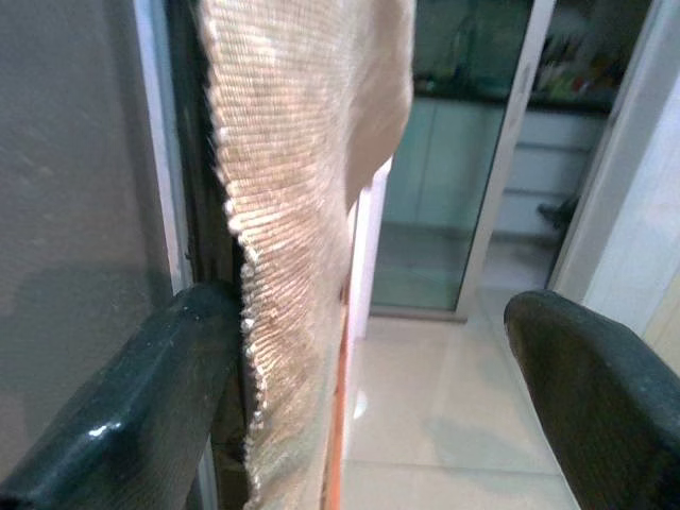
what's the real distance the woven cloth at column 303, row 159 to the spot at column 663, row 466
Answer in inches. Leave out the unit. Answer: 3.3
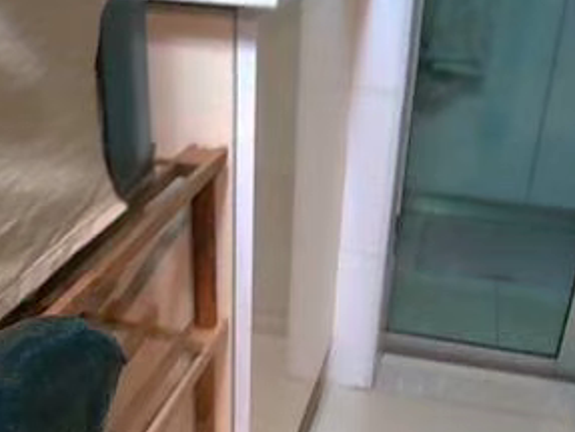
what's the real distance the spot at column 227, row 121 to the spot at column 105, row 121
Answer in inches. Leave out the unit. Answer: 8.6
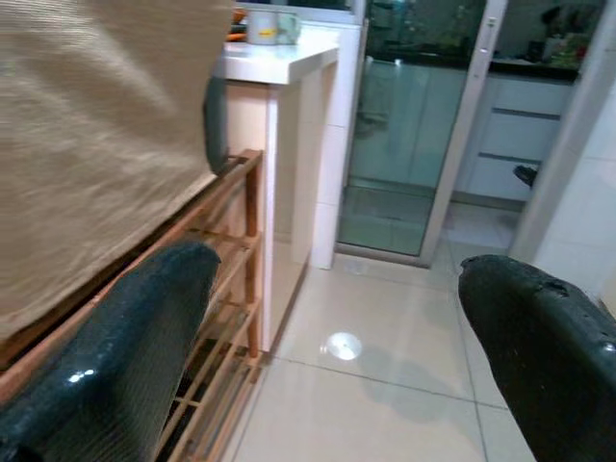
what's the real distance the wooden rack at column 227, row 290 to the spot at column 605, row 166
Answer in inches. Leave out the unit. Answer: 39.6
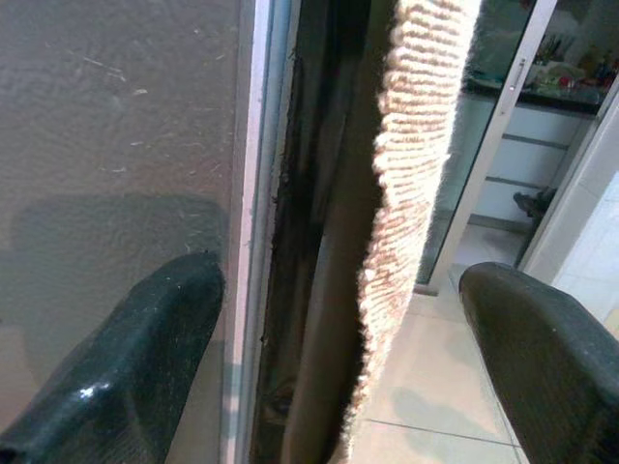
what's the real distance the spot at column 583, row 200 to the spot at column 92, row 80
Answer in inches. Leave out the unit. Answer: 52.6
